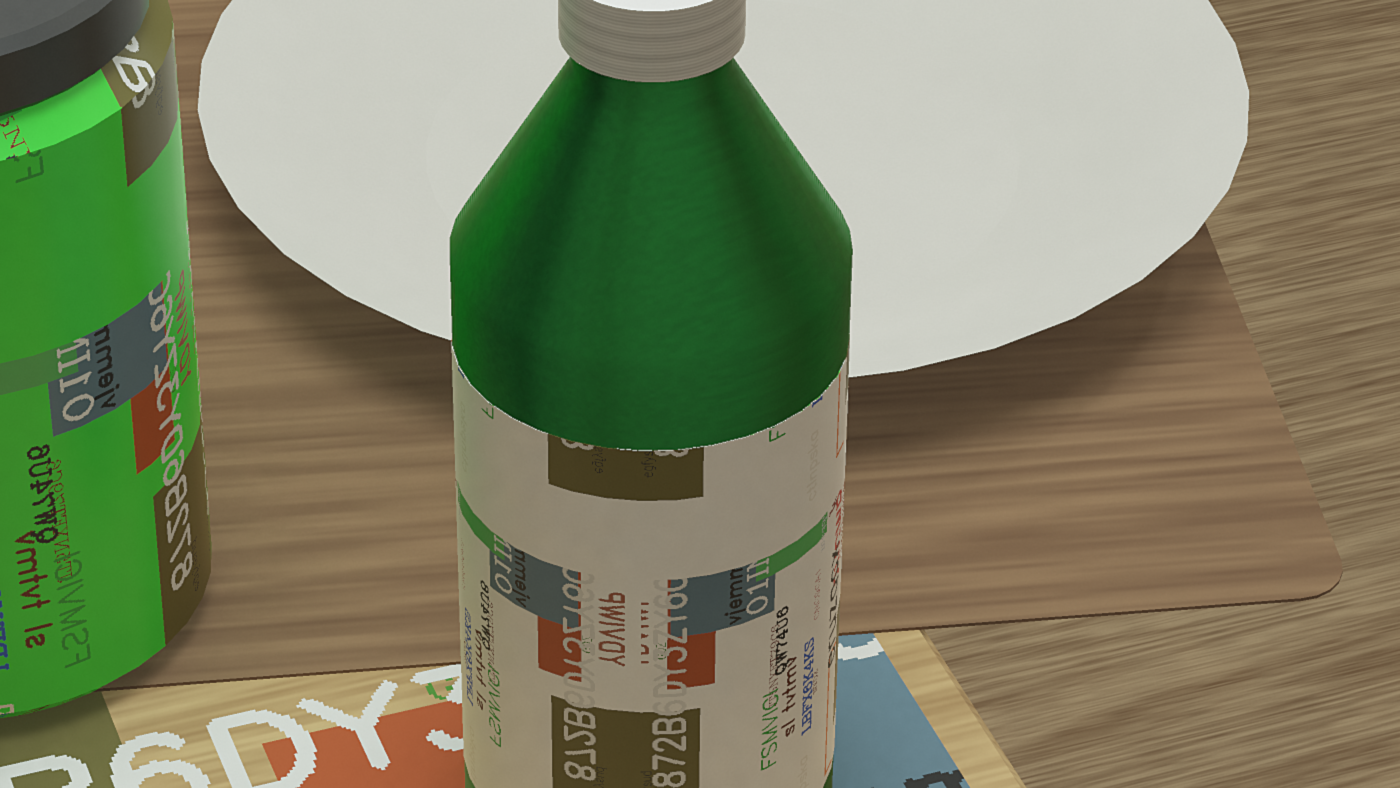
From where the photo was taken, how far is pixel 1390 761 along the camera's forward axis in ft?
5.918

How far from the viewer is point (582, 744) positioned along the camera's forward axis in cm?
72.7

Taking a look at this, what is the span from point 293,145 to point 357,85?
3.6cm

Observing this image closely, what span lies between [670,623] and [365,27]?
0.296 m

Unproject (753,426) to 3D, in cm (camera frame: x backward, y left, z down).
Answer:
(-69.0, -0.9, 0.5)

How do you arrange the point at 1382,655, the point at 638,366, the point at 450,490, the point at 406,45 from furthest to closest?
1. the point at 1382,655
2. the point at 406,45
3. the point at 450,490
4. the point at 638,366

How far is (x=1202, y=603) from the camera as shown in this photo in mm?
824

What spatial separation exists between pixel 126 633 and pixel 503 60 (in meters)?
0.229

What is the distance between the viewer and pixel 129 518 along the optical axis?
2.547 feet

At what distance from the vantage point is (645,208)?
0.674 meters

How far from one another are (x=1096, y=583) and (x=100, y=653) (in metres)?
0.193

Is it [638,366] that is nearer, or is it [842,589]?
[638,366]

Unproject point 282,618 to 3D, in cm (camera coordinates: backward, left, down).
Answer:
(-81.7, 8.0, 4.3)

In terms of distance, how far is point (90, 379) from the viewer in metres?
0.753

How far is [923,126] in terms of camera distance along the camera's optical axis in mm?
954

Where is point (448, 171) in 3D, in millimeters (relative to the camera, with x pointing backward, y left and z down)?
(-937, 55, -49)

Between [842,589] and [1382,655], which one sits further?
[1382,655]

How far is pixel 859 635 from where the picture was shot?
81.6cm

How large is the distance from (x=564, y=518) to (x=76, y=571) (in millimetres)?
118

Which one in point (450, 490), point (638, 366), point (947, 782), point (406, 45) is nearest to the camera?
point (638, 366)

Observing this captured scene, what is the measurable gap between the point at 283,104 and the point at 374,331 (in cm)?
6.9

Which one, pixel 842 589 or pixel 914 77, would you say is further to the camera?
pixel 914 77

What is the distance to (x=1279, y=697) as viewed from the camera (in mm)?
1837
